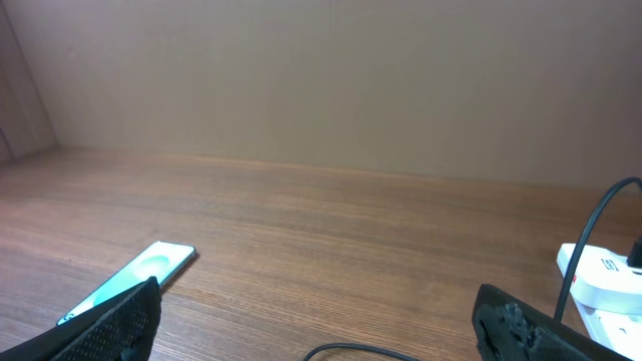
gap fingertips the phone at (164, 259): 368 mm
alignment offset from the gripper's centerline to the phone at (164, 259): 193 mm to the left / 186 mm down
